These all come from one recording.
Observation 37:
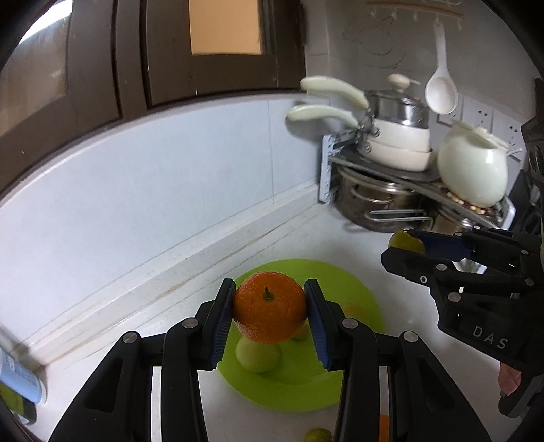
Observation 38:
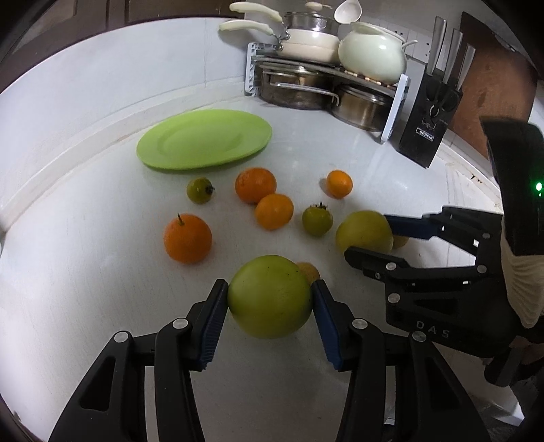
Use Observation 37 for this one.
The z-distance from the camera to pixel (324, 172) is 0.428 m.
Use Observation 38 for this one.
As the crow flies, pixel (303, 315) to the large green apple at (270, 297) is 0.021 m.
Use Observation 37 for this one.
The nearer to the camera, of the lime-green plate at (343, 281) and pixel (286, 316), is pixel (286, 316).
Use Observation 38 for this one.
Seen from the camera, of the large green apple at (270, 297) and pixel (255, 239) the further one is pixel (255, 239).
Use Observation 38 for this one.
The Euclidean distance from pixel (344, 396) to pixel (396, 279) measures 0.094 m.
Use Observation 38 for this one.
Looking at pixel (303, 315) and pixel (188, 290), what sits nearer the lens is pixel (303, 315).
